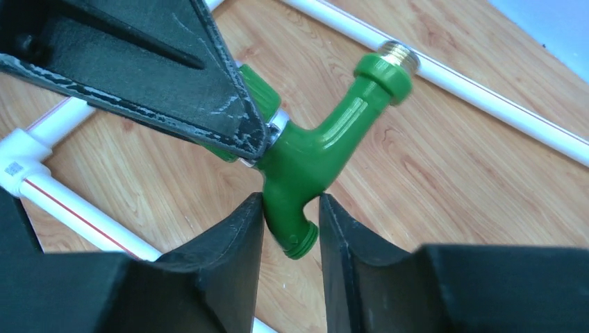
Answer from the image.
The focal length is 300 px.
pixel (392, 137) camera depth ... 36.2 cm.
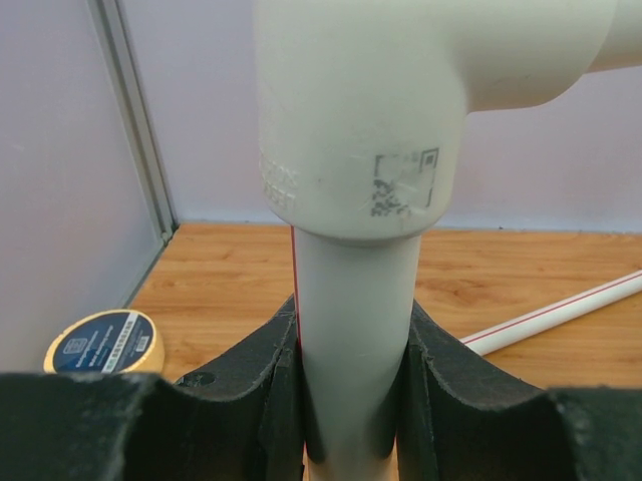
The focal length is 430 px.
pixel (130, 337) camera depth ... 47.2 cm.
